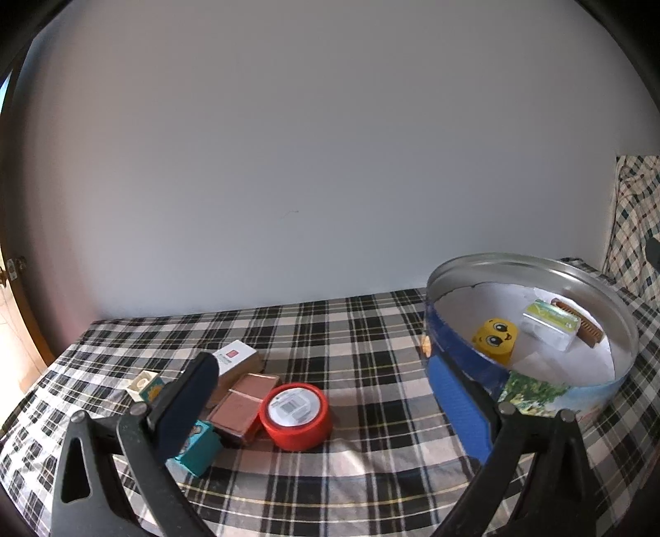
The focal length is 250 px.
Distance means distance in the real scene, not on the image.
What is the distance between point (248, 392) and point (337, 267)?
22.6 centimetres

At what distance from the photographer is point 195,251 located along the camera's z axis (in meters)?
0.36

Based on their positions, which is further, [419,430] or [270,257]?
[270,257]

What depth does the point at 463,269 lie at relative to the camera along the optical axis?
0.31m

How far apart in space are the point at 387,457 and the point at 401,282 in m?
0.28

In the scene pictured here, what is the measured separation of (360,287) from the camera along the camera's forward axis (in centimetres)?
38.5

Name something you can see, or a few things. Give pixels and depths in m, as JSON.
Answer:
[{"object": "plaid cloth", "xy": [371, 331], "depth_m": 0.299}, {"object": "round tin", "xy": [474, 366], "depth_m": 0.143}]

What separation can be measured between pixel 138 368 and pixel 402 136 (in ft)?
1.60

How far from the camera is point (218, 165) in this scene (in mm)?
318

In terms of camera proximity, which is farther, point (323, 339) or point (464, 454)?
point (323, 339)

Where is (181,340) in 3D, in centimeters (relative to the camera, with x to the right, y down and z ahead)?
(-20.7, 8.6, 32.3)

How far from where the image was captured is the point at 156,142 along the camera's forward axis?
0.973 ft

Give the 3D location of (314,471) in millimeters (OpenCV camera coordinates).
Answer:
(-6, 135, 143)

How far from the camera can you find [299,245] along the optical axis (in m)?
0.36

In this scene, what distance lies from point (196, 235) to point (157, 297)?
15.1 centimetres

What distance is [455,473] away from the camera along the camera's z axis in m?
0.12

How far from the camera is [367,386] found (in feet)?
0.71
